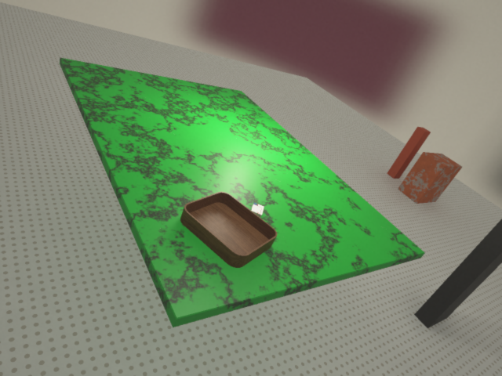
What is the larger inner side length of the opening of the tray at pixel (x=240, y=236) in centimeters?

21.1 centimetres

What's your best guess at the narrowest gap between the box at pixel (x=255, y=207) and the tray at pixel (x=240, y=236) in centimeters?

3.7 centimetres

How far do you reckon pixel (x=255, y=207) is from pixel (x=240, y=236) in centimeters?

15.4 centimetres

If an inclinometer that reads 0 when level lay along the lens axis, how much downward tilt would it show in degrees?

29 degrees

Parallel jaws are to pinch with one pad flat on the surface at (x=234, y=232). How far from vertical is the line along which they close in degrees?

0 degrees

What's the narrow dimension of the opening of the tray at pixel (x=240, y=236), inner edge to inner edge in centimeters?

17.6 centimetres

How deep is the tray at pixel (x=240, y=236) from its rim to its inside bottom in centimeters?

3.8 centimetres

